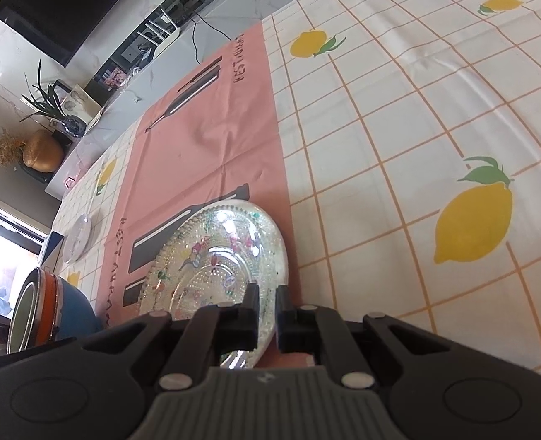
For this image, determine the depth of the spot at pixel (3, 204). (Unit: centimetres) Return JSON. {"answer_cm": 180.1}
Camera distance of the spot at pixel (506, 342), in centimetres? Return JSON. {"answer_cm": 9.9}
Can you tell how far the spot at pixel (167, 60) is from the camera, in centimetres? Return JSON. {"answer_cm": 136.0}
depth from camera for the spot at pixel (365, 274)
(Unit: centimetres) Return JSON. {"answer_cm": 16.0}
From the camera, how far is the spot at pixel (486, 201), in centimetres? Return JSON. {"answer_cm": 13.3}
